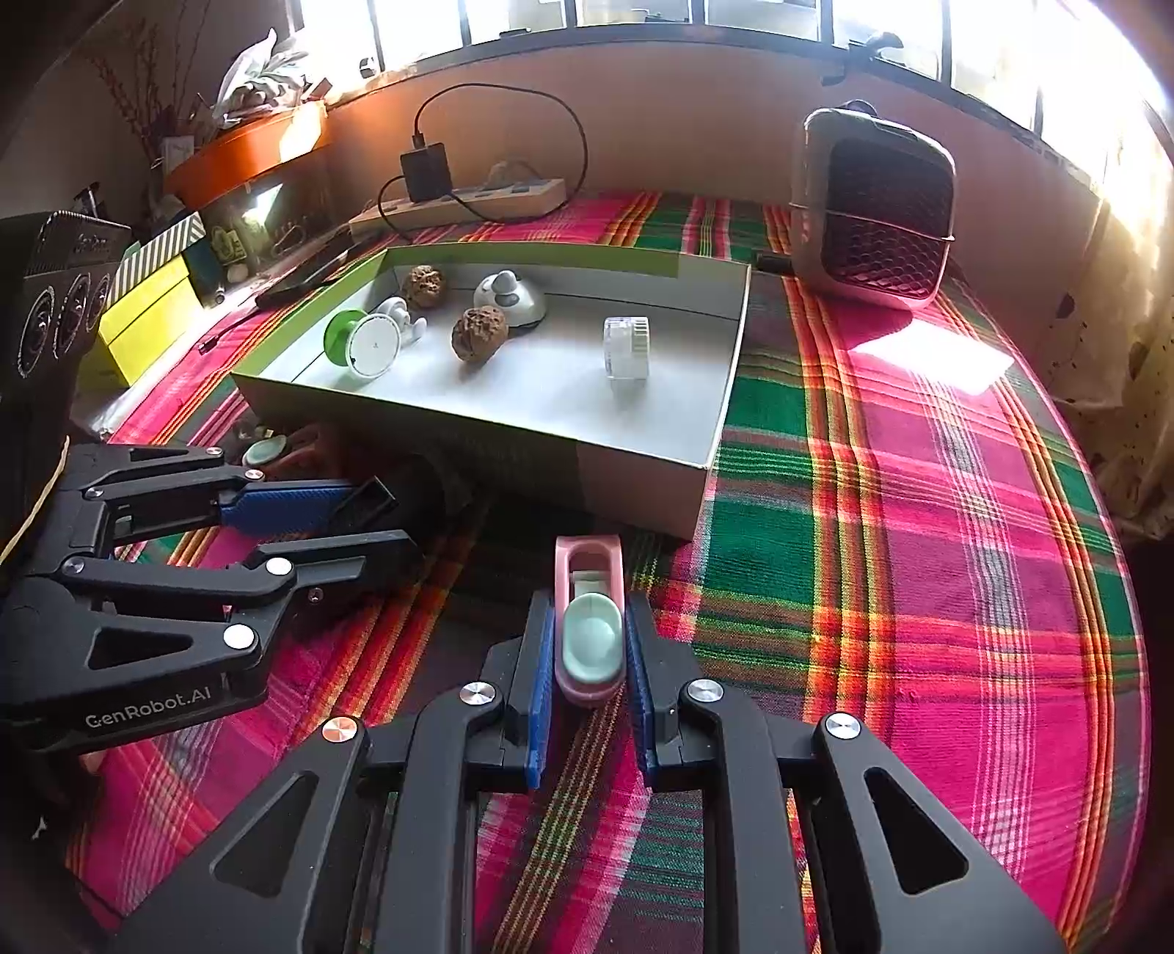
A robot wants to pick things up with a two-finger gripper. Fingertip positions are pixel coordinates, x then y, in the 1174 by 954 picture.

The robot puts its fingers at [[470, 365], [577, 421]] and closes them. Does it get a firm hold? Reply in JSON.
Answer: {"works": false, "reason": "finger_hits_object"}

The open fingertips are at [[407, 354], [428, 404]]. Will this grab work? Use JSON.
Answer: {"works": false, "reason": "misses"}

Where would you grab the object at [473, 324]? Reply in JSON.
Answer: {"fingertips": [[449, 332], [533, 373]]}

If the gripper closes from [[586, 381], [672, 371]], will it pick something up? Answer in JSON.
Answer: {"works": true}

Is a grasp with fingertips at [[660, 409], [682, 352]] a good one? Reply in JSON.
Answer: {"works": false, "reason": "slips"}

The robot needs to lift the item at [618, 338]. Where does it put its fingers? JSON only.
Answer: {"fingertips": [[580, 370], [672, 369]]}

